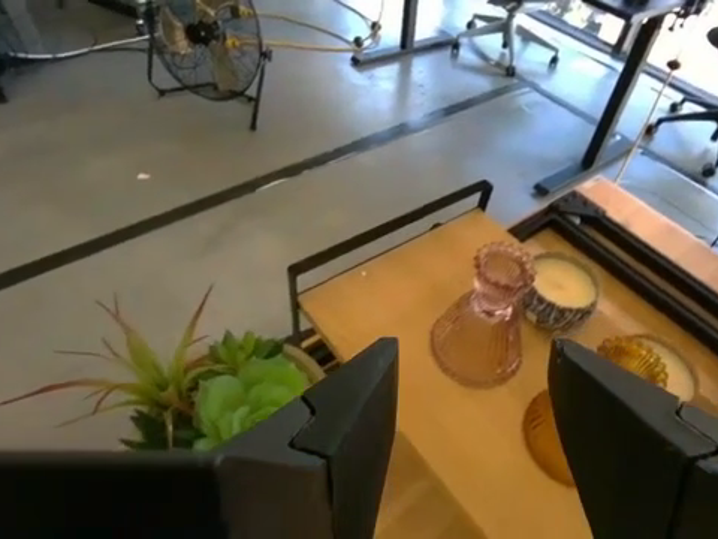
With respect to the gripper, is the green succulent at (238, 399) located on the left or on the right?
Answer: Left, no doubt.
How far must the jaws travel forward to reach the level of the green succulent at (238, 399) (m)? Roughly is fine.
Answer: Approx. 0.15 meters.
